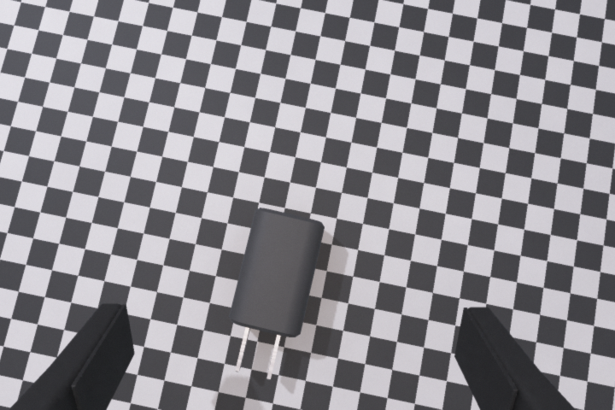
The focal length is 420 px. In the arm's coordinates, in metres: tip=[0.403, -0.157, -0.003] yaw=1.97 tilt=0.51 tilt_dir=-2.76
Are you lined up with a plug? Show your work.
Plug: at (276, 276)
Spot straight below the gripper: (293, 318)
Gap right in the picture ~ -0.007 m
Gap up in the picture ~ 0.016 m
Picture right, in the arm's axes = (cos(yaw), sin(yaw)) = (cos(1.97), sin(1.97)) = (-0.389, 0.921)
Picture up, in the arm's axes = (-sin(yaw), cos(yaw)) = (-0.921, -0.389)
Move = gap right * picture right + gap up * picture up = -0.007 * (-0.389, 0.921) + 0.016 * (-0.921, -0.389) = (-0.012, -0.013) m
Goal = tip + move = (0.403, -0.157) + (-0.012, -0.013) = (0.391, -0.170) m
Length of the move = sqrt((-0.012)**2 + (-0.013)**2) = 0.018 m
Lined up (within 0.02 m)? 0.018 < 0.02, so yes
